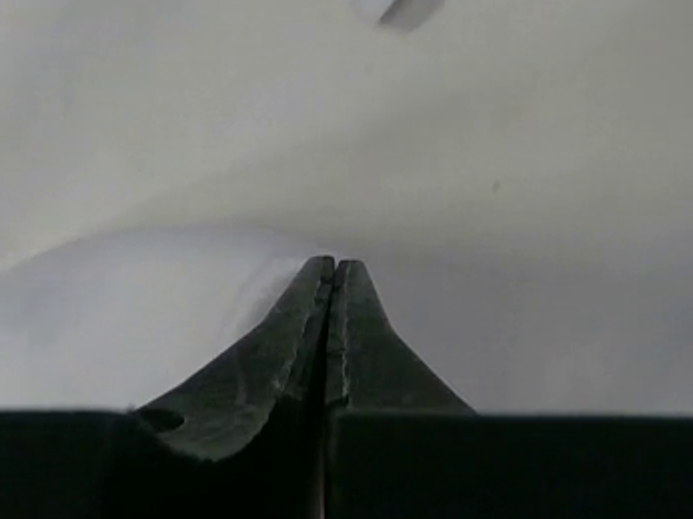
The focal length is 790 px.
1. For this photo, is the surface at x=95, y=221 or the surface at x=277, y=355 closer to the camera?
Of the surface at x=95, y=221 and the surface at x=277, y=355, the lower depth value goes to the surface at x=277, y=355.
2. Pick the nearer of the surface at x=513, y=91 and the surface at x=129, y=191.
Out of the surface at x=513, y=91 and the surface at x=129, y=191, closest to the camera is the surface at x=513, y=91.
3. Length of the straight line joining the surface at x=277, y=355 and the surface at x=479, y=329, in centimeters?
The direct distance between the surface at x=277, y=355 and the surface at x=479, y=329 works out to 22.9 cm.
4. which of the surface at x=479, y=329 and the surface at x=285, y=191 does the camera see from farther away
Given the surface at x=479, y=329 and the surface at x=285, y=191, the farther one from the lens is the surface at x=285, y=191.
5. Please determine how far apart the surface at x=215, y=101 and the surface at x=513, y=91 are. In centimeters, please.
From the surface at x=215, y=101 to the surface at x=513, y=91 it is 15.6 cm.
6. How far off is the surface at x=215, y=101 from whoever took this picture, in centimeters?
The camera sees the surface at x=215, y=101 at a depth of 39.8 cm.
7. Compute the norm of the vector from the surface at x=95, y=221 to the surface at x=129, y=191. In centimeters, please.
The distance from the surface at x=95, y=221 to the surface at x=129, y=191 is 2.7 cm.
